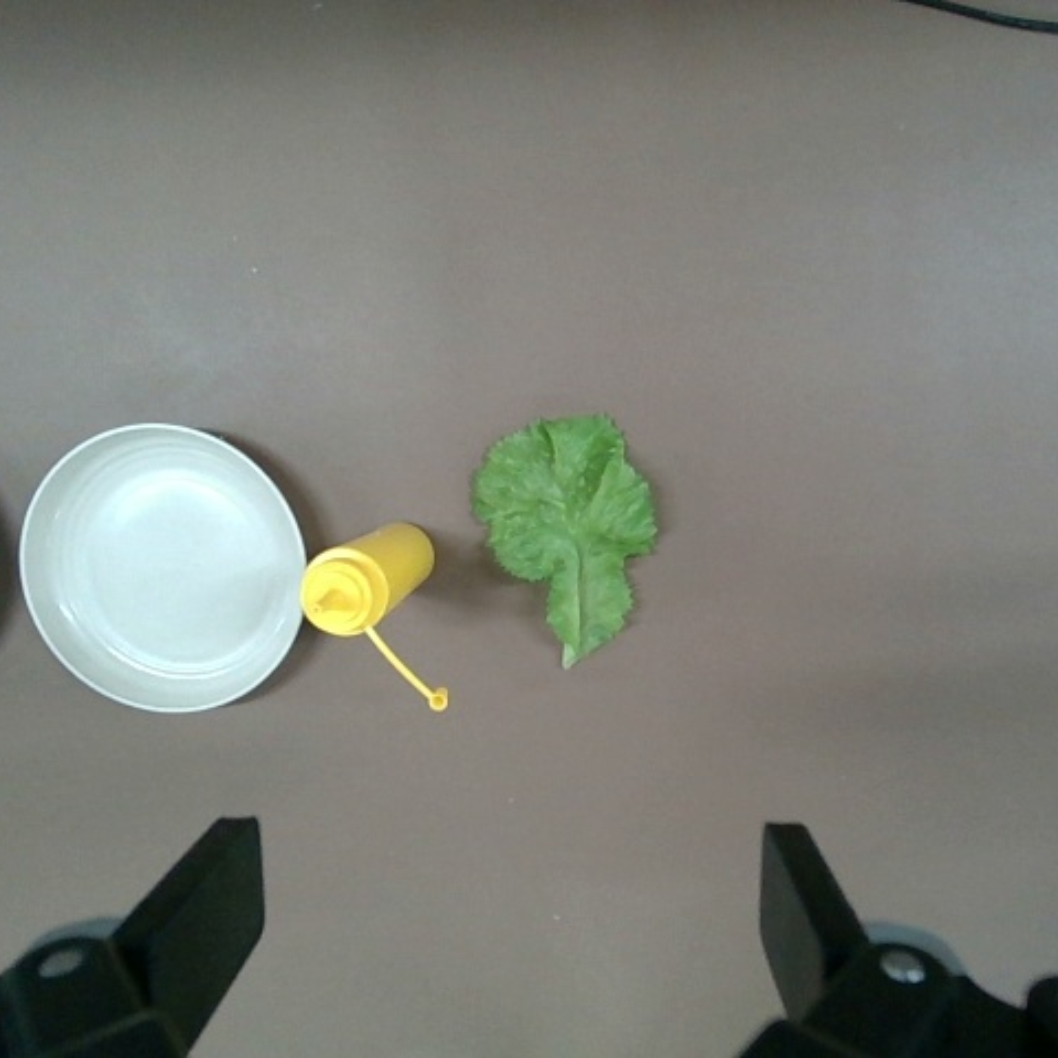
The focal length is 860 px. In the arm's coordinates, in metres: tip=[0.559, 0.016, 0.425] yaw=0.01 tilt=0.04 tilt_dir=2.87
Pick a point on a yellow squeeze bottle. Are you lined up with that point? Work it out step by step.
Yellow squeeze bottle: at (364, 583)
Where the gripper would land: (580, 558)
Gap right in the image: about -0.109 m
Gap up in the image: about 0.005 m, ignoring height (the point only appears below the landing spot because of the viewpoint)
Image right, in the arm's axes = (cos(yaw), sin(yaw)) = (cos(0.01), sin(0.01)) = (1.000, 0.010)
Image up, in the arm's axes = (-sin(yaw), cos(yaw)) = (-0.010, 1.000)
Move = gap right * image right + gap up * image up = -0.109 * (1.000, 0.010) + 0.005 * (-0.010, 1.000) = (-0.109, 0.004) m
Goal = tip + move = (0.559, 0.016) + (-0.109, 0.004) = (0.450, 0.020) m
Distance to move = sqrt((-0.109)^2 + 0.004^2) = 0.109 m
Lined up (within 0.02 m)? 0.109 >= 0.02, so no
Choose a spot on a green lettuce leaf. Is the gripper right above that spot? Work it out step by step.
Green lettuce leaf: at (565, 525)
Where the gripper would land: (580, 558)
Gap right in the image: about -0.010 m
Gap up in the image: about 0.022 m
Image right, in the arm's axes = (cos(yaw), sin(yaw)) = (cos(0.01), sin(0.01)) = (1.000, 0.010)
Image up, in the arm's axes = (-sin(yaw), cos(yaw)) = (-0.010, 1.000)
Move = gap right * image right + gap up * image up = -0.010 * (1.000, 0.010) + 0.022 * (-0.010, 1.000) = (-0.010, 0.022) m
Goal = tip + move = (0.559, 0.016) + (-0.010, 0.022) = (0.549, 0.038) m
Distance to move = sqrt((-0.010)^2 + 0.022^2) = 0.024 m
Lined up (within 0.02 m)? 0.024 >= 0.02, so no
